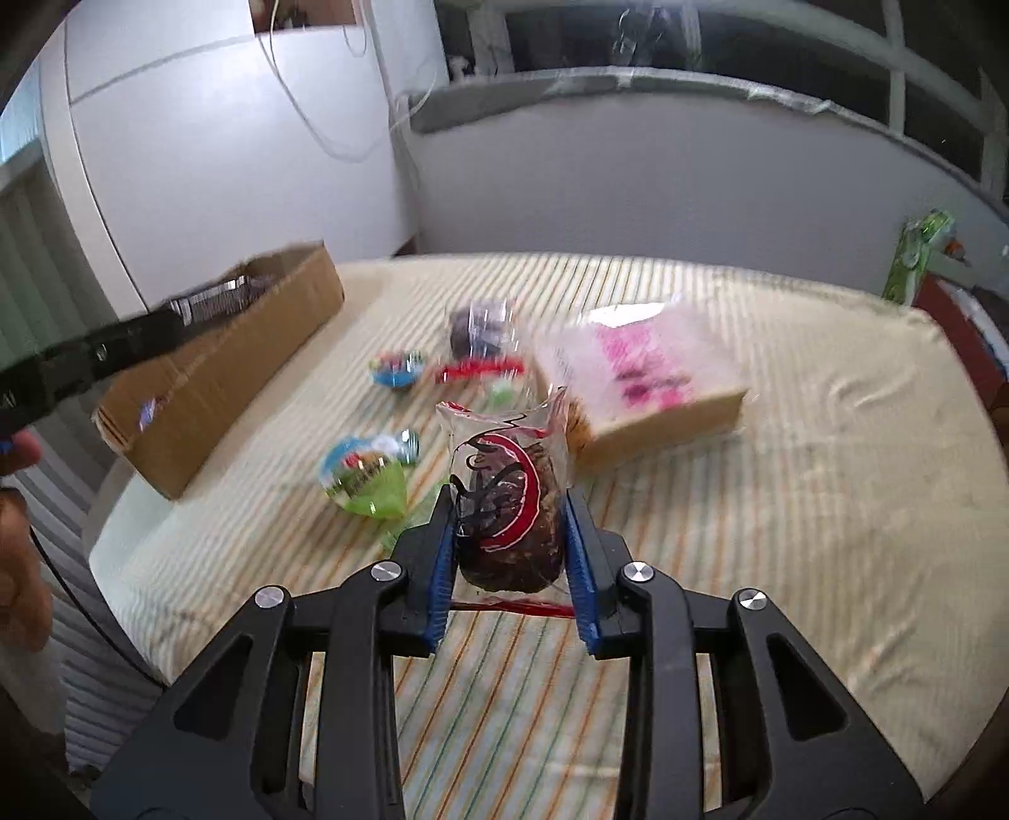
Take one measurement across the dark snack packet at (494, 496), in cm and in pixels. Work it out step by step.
Physical size: about 3.2 cm
Edge pixels: (455, 501), (565, 489)
Size in pixels = sqrt((565 - 455)^2 + (501 - 489)^2) = 111 px
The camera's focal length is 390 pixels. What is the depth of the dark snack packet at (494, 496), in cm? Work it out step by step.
Depth = focal length * physical size / size in pixels = 390 * 3.2 / 111 = 11.2 cm
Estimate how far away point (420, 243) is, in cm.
83.9
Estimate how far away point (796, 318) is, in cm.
23.5
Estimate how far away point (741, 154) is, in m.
0.49
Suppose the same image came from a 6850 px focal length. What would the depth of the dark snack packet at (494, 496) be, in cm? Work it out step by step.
Depth = focal length * physical size / size in pixels = 6850 * 3.2 / 111 = 197.5 cm
